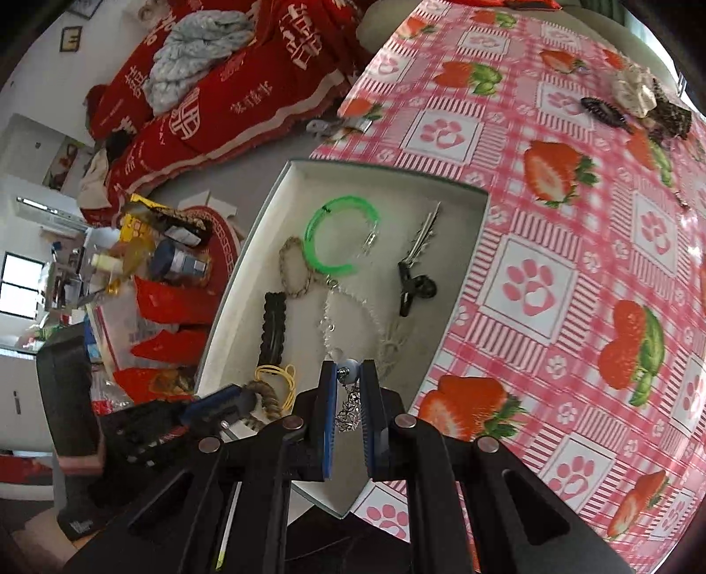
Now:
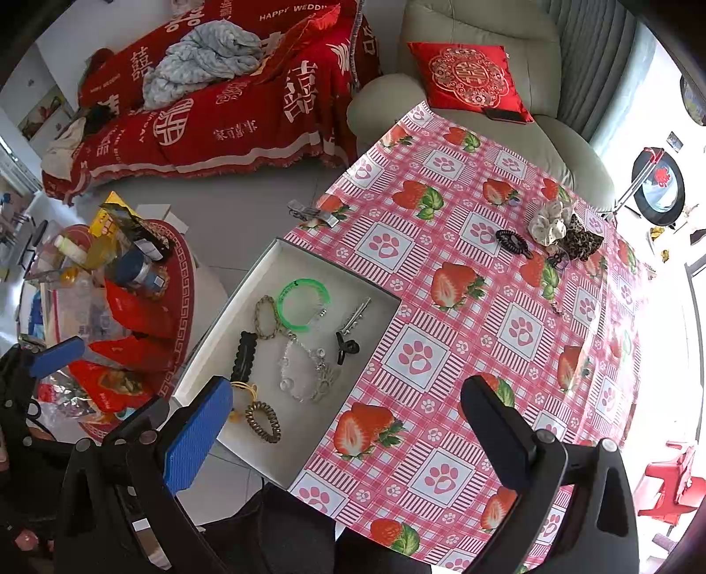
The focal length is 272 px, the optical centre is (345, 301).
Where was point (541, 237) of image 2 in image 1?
[632, 106]
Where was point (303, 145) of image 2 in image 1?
[328, 88]
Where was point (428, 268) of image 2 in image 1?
[512, 151]
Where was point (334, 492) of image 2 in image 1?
hidden
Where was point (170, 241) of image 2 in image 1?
[205, 221]
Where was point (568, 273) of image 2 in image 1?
[676, 155]
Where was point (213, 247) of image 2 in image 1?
hidden
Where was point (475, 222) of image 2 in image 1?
[551, 92]
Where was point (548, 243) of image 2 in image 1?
[643, 114]
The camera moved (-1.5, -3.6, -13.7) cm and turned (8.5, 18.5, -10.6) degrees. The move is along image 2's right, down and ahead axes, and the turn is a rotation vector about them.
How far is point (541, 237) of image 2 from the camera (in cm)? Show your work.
Match in image 1: (632, 106)
Lens distortion: too large to triangulate
Depth ≈ 38.8 cm
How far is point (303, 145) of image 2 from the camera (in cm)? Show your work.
Match in image 1: (328, 88)
Lens distortion: too large to triangulate
Depth ≈ 96.5 cm
